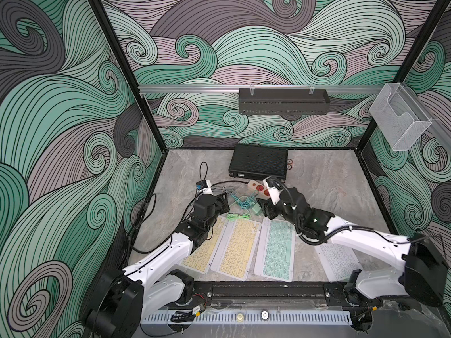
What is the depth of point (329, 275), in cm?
79.2
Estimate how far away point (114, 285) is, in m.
0.449
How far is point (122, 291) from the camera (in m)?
0.445
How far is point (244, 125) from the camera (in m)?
1.163
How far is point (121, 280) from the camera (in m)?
0.438
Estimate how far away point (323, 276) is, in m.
0.792
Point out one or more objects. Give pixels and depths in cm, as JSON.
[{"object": "black flat box", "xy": [271, 160], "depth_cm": 113.2}]
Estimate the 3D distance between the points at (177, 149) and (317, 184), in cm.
83.8
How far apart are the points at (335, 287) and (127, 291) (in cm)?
69.0
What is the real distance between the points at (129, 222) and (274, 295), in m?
0.704
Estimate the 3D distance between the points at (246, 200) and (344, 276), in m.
0.495
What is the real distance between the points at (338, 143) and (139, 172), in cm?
112.4
